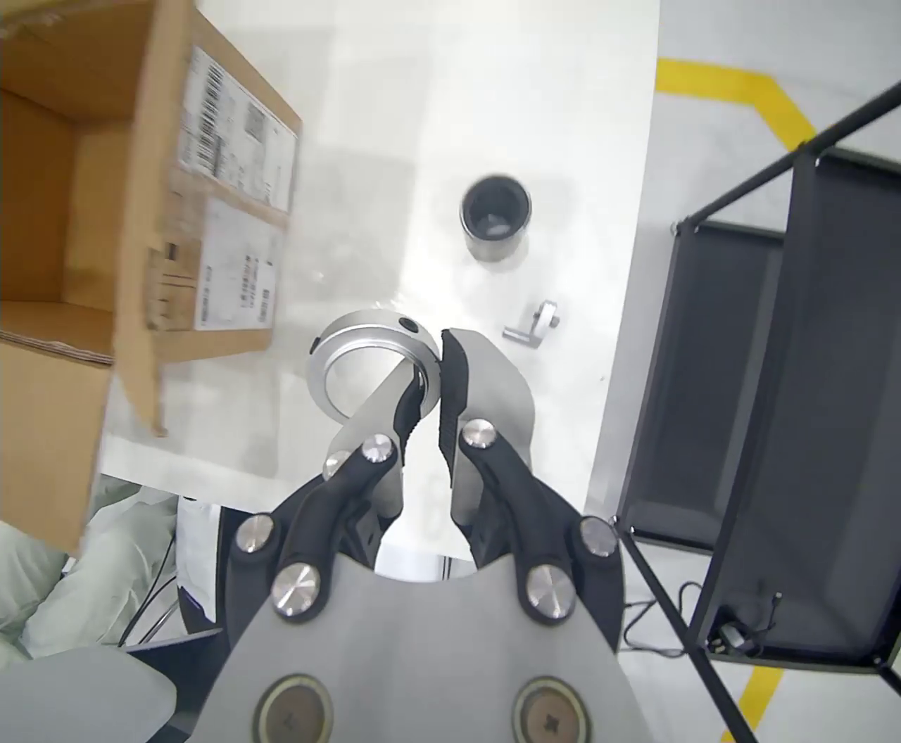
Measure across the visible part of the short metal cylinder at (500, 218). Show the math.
True span ≈ 5.0 cm
Opposite edges: (460, 218), (529, 218)
Span in the image = 529 - 460 = 69 px
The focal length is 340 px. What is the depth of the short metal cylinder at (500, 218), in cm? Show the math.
Distance = focal length · true span / span in the image = 340 · 5.0 / 69 = 24.6 cm
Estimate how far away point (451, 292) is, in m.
0.320
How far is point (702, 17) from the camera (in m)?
0.766
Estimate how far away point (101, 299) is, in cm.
37.0
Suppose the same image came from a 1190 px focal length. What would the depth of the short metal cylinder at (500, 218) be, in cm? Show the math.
Distance = focal length · true span / span in the image = 1190 · 5.0 / 69 = 86.2 cm
